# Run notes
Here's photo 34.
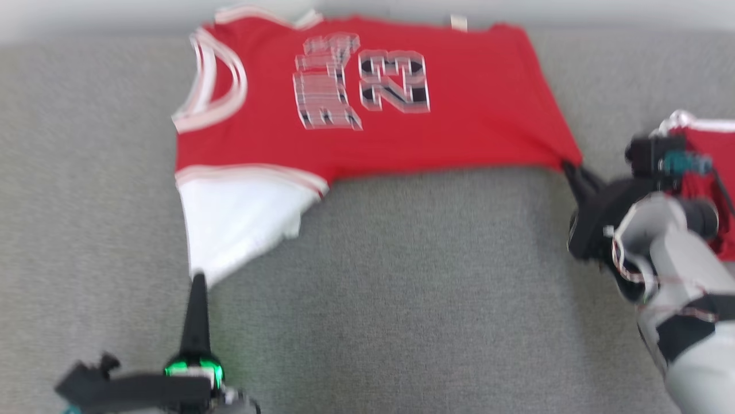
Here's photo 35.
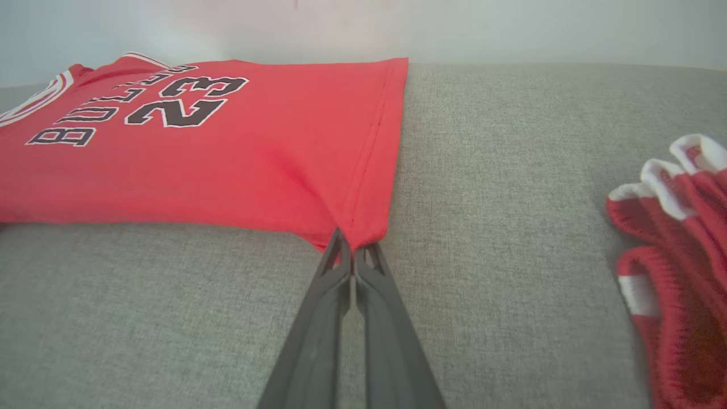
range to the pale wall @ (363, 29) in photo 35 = 34.3 centimetres
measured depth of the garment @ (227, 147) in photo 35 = 17.5 centimetres
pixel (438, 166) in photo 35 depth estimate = 16.8 centimetres
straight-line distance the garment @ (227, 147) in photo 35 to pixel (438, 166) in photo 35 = 13.2 centimetres
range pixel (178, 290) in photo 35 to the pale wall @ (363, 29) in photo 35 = 35.6 centimetres
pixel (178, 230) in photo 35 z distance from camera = 16.2 centimetres
